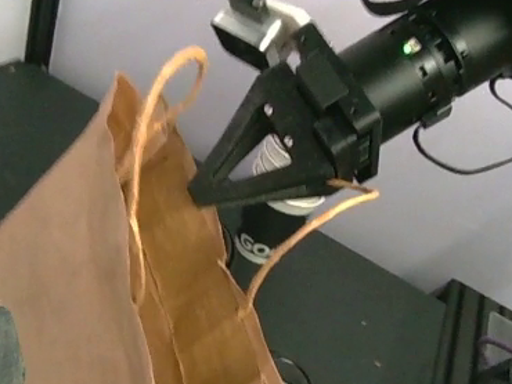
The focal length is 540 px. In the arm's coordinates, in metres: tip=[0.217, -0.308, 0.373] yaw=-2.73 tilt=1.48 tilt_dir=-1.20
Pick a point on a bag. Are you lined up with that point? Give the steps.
Bag: at (194, 362)
Going straight down, the gripper lands: below the image
Offset right in the image ≈ 0.016 m
Offset up in the image ≈ 0.106 m
Image right, in the arm's axes = (cos(yaw), sin(yaw)) = (cos(-2.73), sin(-2.73)) = (-0.916, -0.400)
Image up, in the arm's axes = (-sin(yaw), cos(yaw)) = (0.400, -0.916)
Move = offset right · image right + offset up · image up = 0.016 · (-0.916, -0.400) + 0.106 · (0.400, -0.916) = (0.028, -0.103) m
Target = tip + move = (0.217, -0.308) + (0.028, -0.103) = (0.245, -0.411) m
Length of the move = √(0.028² + (-0.103)²) = 0.107 m
Lined up (within 0.02 m)? 0.107 ≥ 0.02, so no
